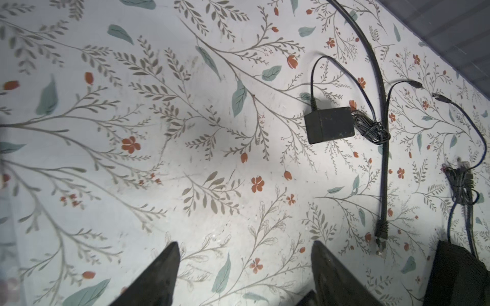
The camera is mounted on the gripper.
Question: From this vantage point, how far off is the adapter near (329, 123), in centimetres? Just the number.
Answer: 19.6

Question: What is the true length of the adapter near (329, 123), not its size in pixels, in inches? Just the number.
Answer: 2.2

